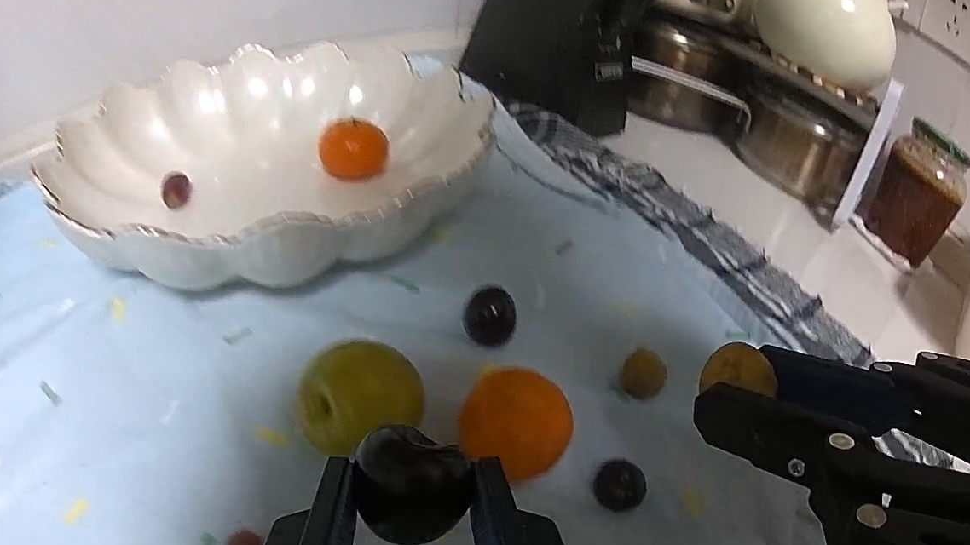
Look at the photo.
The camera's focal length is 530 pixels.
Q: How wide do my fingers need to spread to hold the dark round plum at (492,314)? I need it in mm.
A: Looks like 26 mm.
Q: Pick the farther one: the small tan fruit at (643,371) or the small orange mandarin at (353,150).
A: The small orange mandarin is farther.
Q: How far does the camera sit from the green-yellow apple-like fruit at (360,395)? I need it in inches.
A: About 7.2 in from the camera.
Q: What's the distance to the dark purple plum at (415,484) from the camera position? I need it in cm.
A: 11.1 cm or so.
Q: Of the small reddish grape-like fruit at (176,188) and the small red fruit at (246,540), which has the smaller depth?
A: The small red fruit, it seems.
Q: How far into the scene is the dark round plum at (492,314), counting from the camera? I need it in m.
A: 0.246 m.
